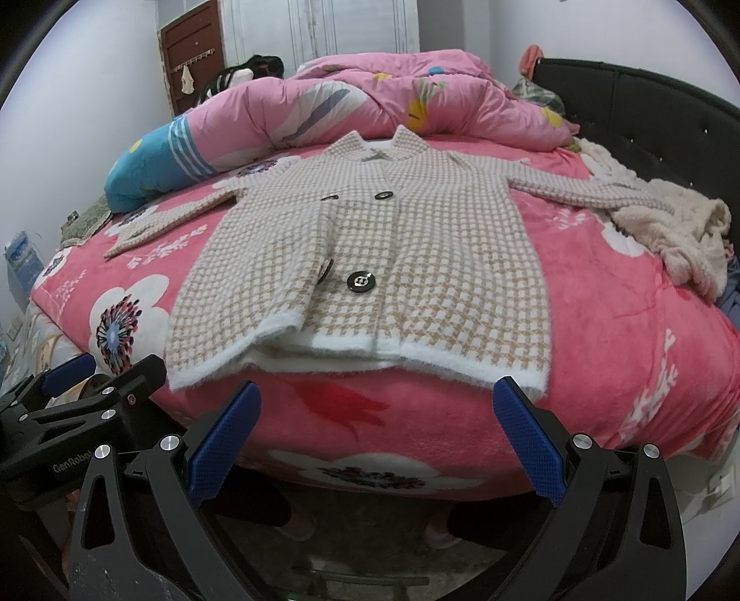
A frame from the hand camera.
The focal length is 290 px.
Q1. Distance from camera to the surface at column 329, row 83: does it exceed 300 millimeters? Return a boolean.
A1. True

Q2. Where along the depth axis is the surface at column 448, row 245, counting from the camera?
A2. Close to 29 centimeters.

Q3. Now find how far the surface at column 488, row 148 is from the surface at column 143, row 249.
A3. Around 84 centimeters.

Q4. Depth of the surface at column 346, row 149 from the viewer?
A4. About 58 centimeters.

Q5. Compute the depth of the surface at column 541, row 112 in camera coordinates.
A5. It's roughly 61 centimeters from the lens.

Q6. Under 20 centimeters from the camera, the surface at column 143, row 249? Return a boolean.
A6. False

